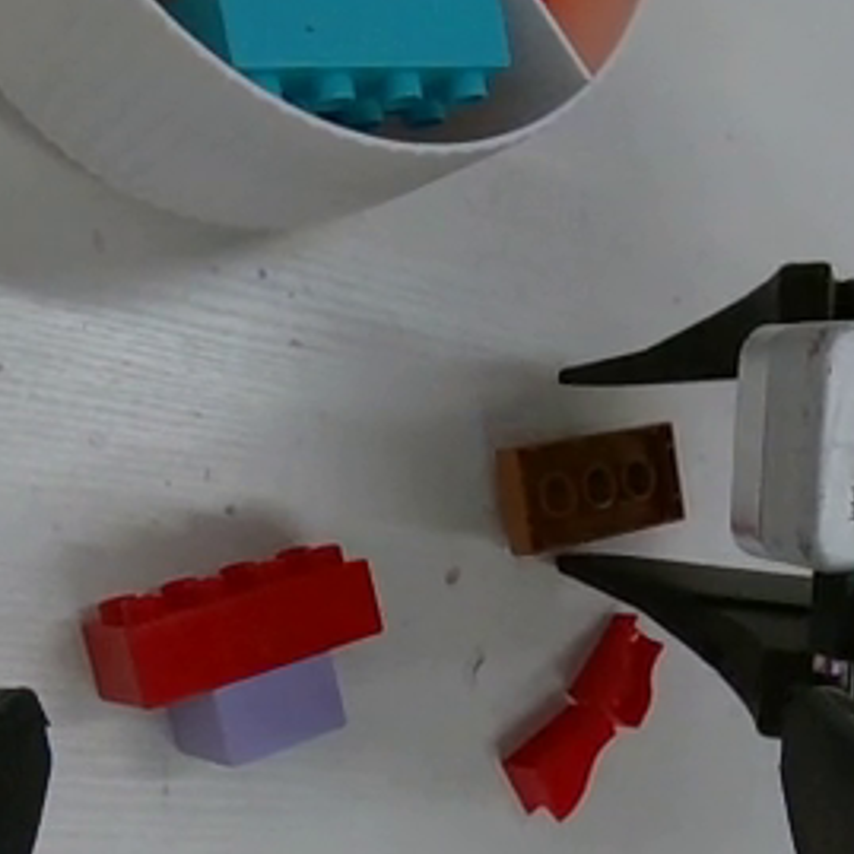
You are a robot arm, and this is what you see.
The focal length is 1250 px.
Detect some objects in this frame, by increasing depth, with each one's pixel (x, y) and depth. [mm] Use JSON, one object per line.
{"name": "red toy block", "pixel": [179, 642], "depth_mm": 279}
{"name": "purple toy block", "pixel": [265, 715], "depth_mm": 292}
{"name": "red plastic toy piece", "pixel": [553, 769], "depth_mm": 362}
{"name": "brown toy block", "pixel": [557, 496], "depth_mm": 368}

